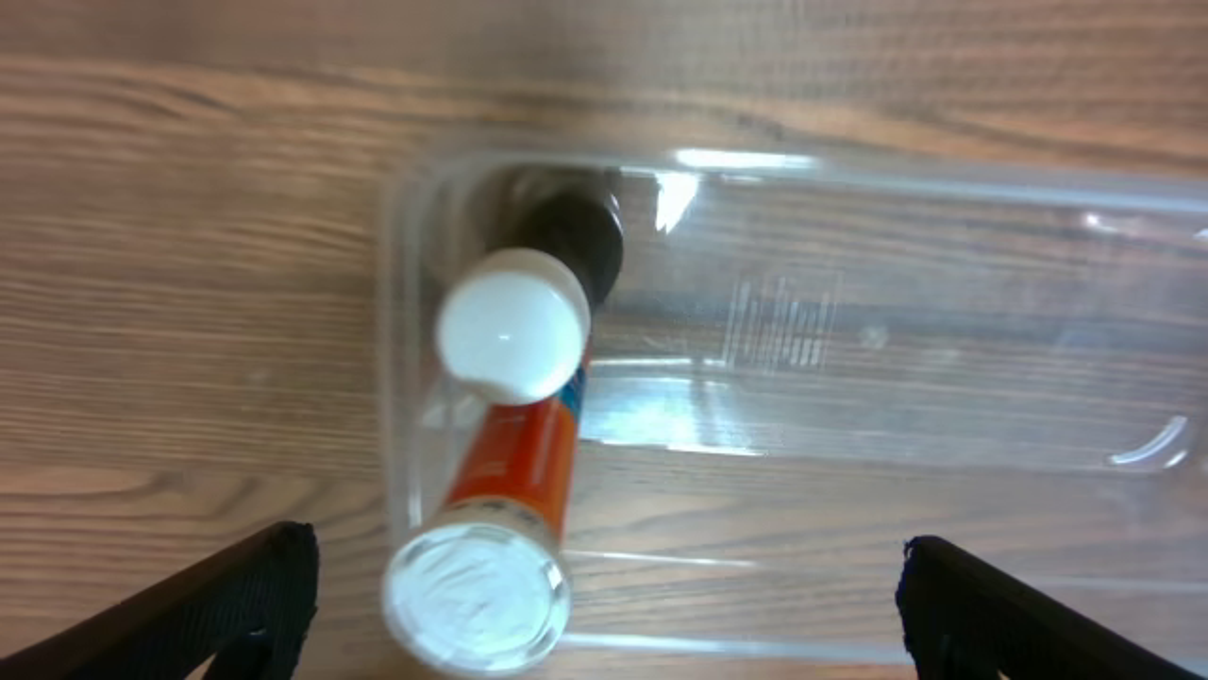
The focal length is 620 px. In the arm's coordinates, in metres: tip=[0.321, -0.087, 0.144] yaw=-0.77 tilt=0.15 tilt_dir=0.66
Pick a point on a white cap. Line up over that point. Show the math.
White cap: pixel (514, 323)
Where the gripper would land: (596, 311)
Offset right in the picture ≈ -0.017 m
Offset up in the picture ≈ 0.029 m
Picture right, in the arm's axes = (cos(yaw), sin(yaw)) = (cos(-0.77), sin(-0.77)) = (0.718, -0.696)
Picture up, in the arm's axes = (-sin(yaw), cos(yaw)) = (0.696, 0.718)
Move = offset right × picture right + offset up × picture up = -0.017 × (0.718, -0.696) + 0.029 × (0.696, 0.718) = (0.008, 0.033) m
Goal = tip + move = (0.321, -0.087) + (0.008, 0.033) = (0.329, -0.054) m
Length of the move = √(0.008² + 0.033²) = 0.034 m
Already lined up (within 0.02 m)? 0.034 ≥ 0.02, so no
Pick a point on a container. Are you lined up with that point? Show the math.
Container: pixel (899, 331)
Where the gripper would land: (596, 311)
Offset right in the picture ≈ 0.121 m
Offset up in the picture ≈ -0.007 m
Picture right, in the arm's axes = (cos(yaw), sin(yaw)) = (cos(-0.77), sin(-0.77)) = (0.718, -0.696)
Picture up, in the arm's axes = (-sin(yaw), cos(yaw)) = (0.696, 0.718)
Move = offset right × picture right + offset up × picture up = 0.121 × (0.718, -0.696) + (-0.007) × (0.696, 0.718) = (0.082, -0.089) m
Goal = tip + move = (0.321, -0.087) + (0.082, -0.089) = (0.403, -0.176) m
Length of the move = √(0.082² + (-0.089)²) = 0.121 m
Lined up (within 0.02 m)? 0.121 ≥ 0.02, so no
